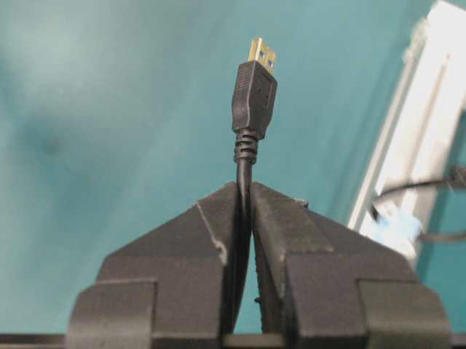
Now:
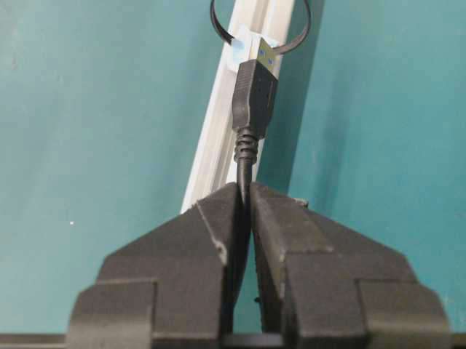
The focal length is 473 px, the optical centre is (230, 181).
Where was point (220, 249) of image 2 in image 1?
on the gripper
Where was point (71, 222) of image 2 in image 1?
out of view
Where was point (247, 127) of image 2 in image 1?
moved
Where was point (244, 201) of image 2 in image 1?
moved
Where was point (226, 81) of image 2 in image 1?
hidden
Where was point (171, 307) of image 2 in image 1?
on the gripper
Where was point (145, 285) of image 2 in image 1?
on the gripper
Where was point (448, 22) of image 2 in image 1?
out of view
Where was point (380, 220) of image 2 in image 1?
out of view
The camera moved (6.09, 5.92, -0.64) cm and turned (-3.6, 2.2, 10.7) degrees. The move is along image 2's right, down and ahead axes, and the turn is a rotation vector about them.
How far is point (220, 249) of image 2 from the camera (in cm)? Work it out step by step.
Match in image 1: it moves with the camera, so can't triangulate
Depth ≈ 9.6 cm
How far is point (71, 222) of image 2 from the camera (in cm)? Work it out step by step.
Match in image 1: out of view, so can't triangulate
Depth ≈ 22.8 cm
